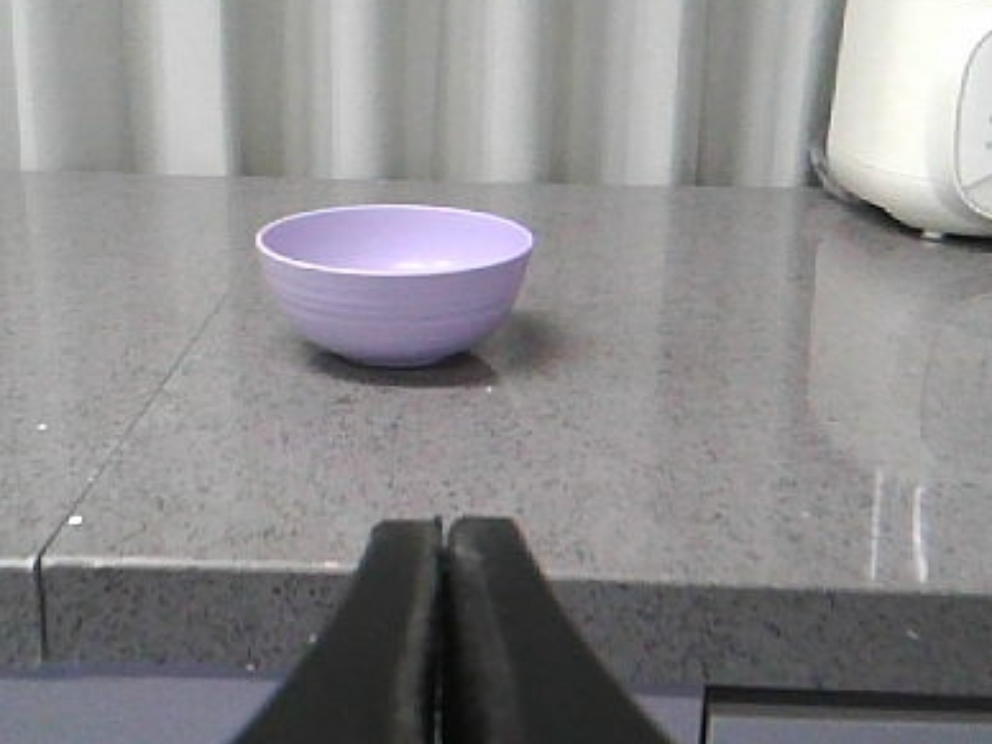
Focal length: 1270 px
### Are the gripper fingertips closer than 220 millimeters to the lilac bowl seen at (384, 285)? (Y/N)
N

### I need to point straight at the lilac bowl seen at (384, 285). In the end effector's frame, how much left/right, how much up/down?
left: 22 millimeters, down: 120 millimeters

